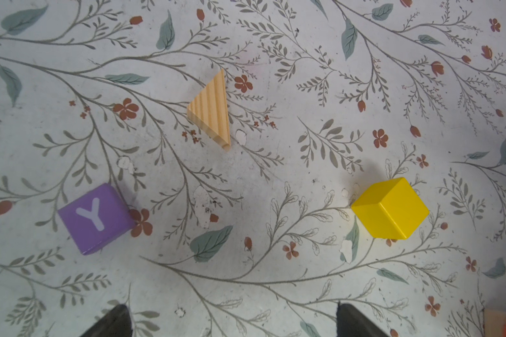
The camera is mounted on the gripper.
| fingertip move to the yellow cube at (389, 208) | 11 cm to the right / 1 cm up / 7 cm forward |
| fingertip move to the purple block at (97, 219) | 8 cm to the left / 2 cm up / 5 cm forward |
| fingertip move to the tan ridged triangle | 2 cm to the left / 7 cm up / 10 cm forward |
